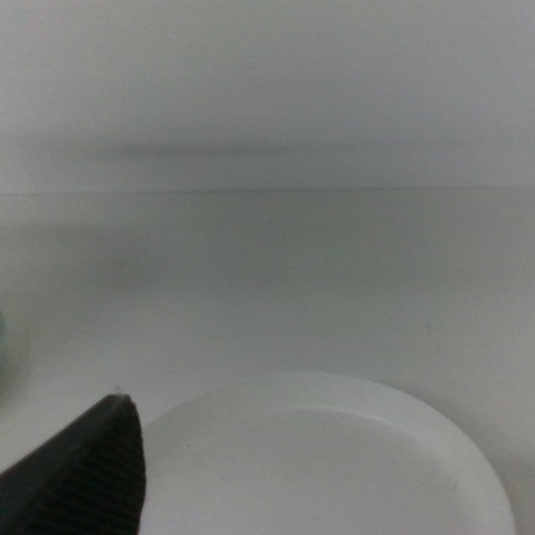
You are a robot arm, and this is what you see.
Operator: How far apart are the jaw tips and the white bowl at (326, 455)?
Robot: about 219 millimeters
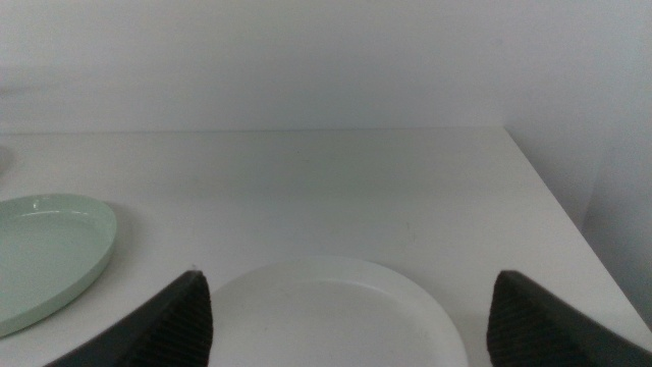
Operator: How far apart are the jaw tips and the white bowl at (326, 316)?
Robot: about 216 millimeters
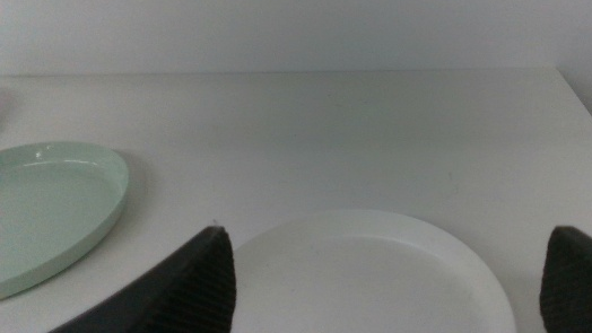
Operator: How far apart are the jaw tips and the green bowl at (51, 203)?
Robot: about 386 millimeters
